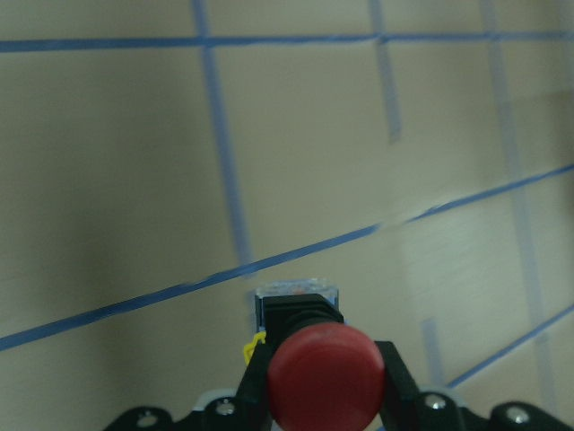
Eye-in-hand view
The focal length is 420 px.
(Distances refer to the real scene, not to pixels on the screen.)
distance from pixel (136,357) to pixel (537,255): 52.8 cm
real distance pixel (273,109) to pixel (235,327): 21.7 cm
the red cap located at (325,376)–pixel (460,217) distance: 45.0 cm
